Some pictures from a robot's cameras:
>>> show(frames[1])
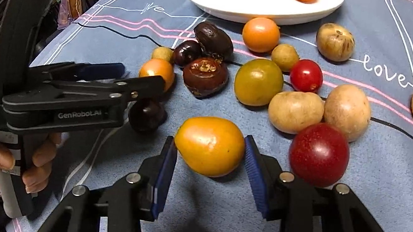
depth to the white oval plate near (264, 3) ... 26.1 centimeters.
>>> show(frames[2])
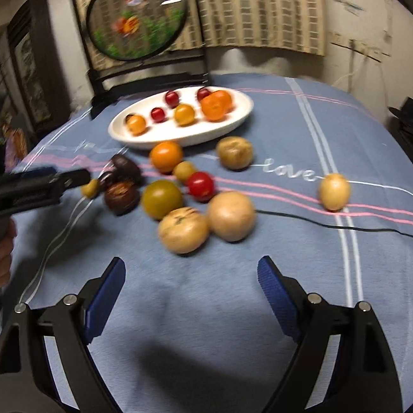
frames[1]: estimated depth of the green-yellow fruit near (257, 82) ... 14.1 centimeters.
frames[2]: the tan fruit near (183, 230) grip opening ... 4.0 centimeters.
